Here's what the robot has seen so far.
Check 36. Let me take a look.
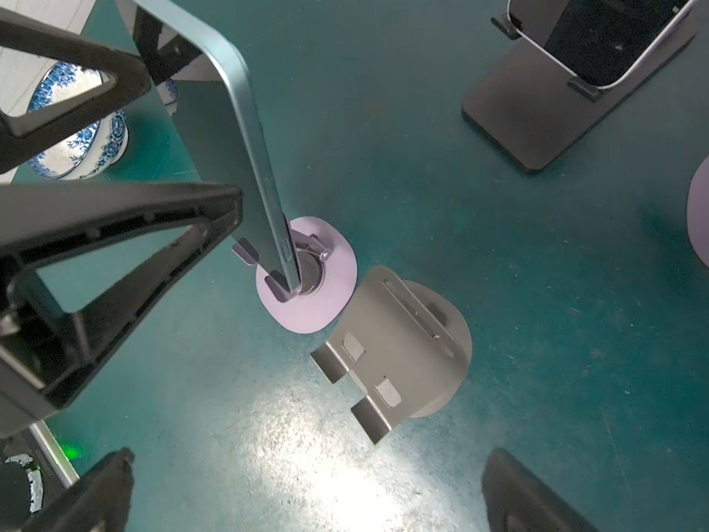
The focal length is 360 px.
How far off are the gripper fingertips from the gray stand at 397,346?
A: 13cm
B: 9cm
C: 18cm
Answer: B: 9cm
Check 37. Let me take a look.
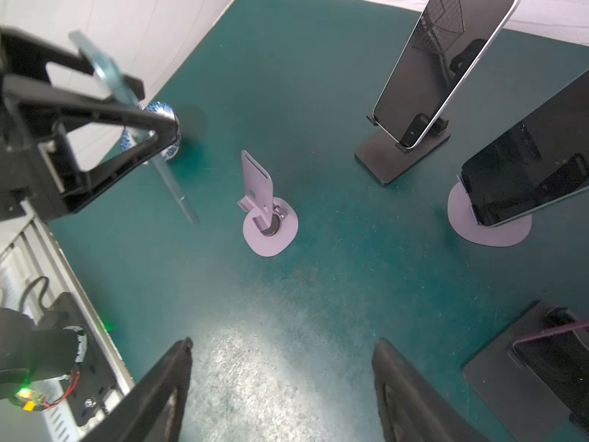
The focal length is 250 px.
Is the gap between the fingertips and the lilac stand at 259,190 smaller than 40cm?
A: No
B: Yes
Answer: B: Yes
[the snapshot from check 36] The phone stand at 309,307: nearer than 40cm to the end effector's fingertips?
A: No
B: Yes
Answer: B: Yes
